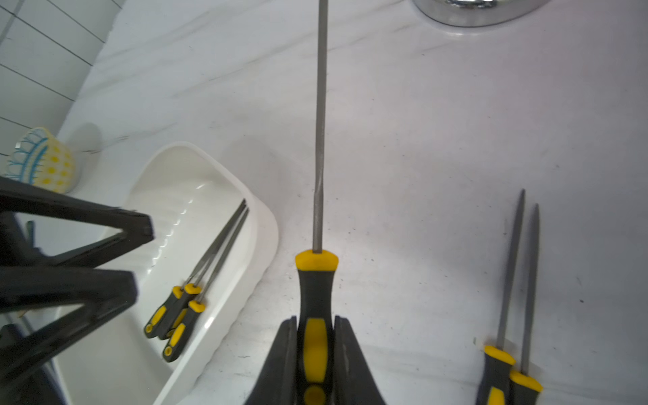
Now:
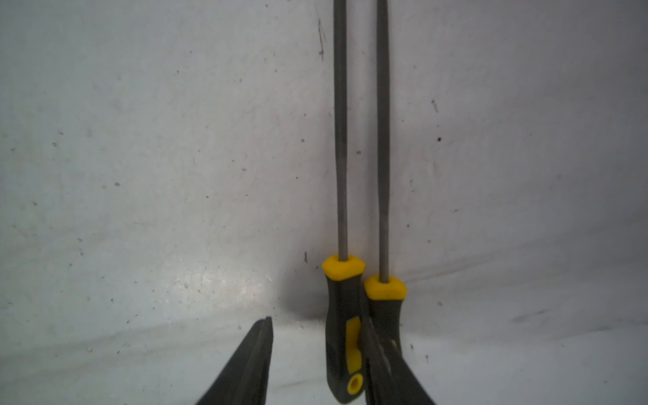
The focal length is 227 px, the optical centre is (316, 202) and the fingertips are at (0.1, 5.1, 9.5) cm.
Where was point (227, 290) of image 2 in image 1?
[416, 341]
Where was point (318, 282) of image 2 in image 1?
[480, 360]
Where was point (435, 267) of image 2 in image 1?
[575, 387]
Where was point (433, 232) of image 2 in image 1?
[574, 360]
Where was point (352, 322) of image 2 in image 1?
[496, 391]
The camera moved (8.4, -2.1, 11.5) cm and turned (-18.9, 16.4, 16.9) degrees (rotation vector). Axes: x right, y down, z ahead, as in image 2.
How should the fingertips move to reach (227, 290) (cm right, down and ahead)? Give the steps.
Match in image 1: (416, 341)
Lens distortion: small
Corrected for the turn = (416, 341) rotated by (18.9, -16.4, -16.9) degrees = (358, 227)
Disparity in x = 358 − 227 = 131 px
Pixels from centre = 358 − 316 = 42 px
Depth = (focal length × move right − pixels from centre × move ahead) / disparity = (227 × 8.4 − 42 × 11.5) / 131 = (1906.8 − 483) / 131 = 1423.8 / 131 = 10.9 cm
Right of the camera ≈ -4.3 cm
Down from the camera ≈ 3.9 cm
Offset = (right, down, depth) − fingertips = (-4.3, 3.9, 10.9) − (0.1, 5.1, 9.5) = (-4.4, -1.2, 1.4) cm
Between the fingers? no
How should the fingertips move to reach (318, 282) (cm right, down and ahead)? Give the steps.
Match in image 1: (480, 360)
Lens distortion: small
Corrected for the turn = (480, 360) rotated by (18.9, -16.4, -16.9) degrees = (403, 223)
Disparity in x = 403 − 318 = 85 px
Pixels from centre = 403 − 316 = 87 px
Depth = (focal length × move right − pixels from centre × move ahead) / disparity = (227 × 8.4 − 87 × 11.5) / 85 = (1906.8 − 1000.5) / 85 = 906.3 / 85 = 10.7 cm
Right of the camera ≈ 0.1 cm
Down from the camera ≈ 3.5 cm
Offset = (right, down, depth) − fingertips = (0.1, 3.5, 10.7) − (0.1, 5.1, 9.5) = (0.0, -1.6, 1.2) cm
Between the fingers? no
